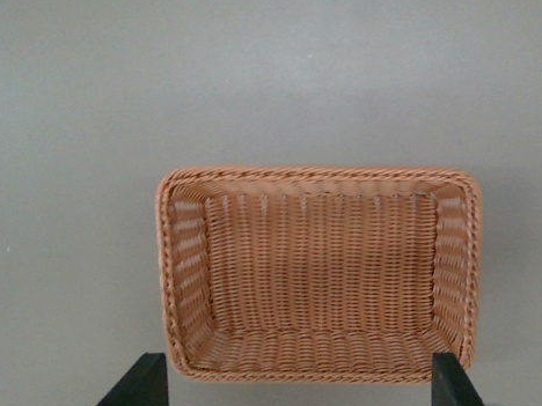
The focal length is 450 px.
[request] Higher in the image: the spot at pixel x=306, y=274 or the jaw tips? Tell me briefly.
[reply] In the image, the spot at pixel x=306, y=274 appears higher than the jaw tips.
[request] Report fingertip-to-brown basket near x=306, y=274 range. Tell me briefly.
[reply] Roughly 37.7 centimeters.
